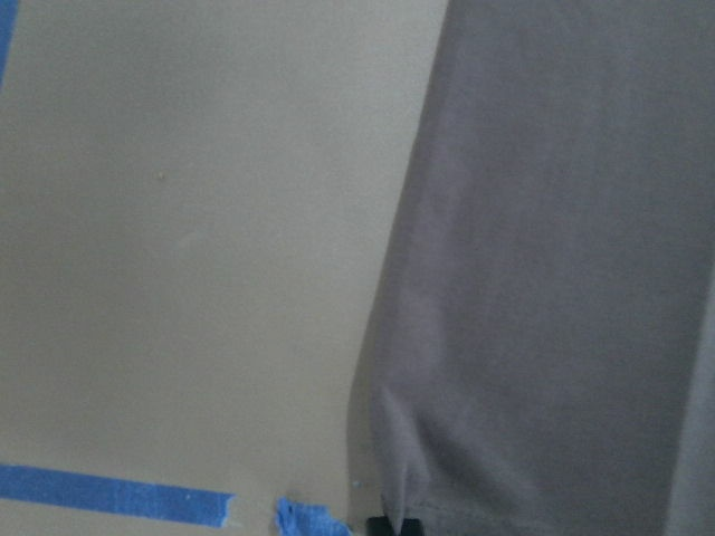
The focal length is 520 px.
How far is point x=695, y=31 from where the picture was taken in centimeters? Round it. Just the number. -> 17
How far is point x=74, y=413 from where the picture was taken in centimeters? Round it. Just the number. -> 15
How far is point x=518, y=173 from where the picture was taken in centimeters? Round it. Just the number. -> 17
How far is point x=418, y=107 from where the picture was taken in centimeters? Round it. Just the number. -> 17
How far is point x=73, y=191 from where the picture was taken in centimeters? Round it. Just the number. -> 15
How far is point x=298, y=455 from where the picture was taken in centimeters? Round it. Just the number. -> 16
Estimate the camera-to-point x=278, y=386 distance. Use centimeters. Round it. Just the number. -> 16
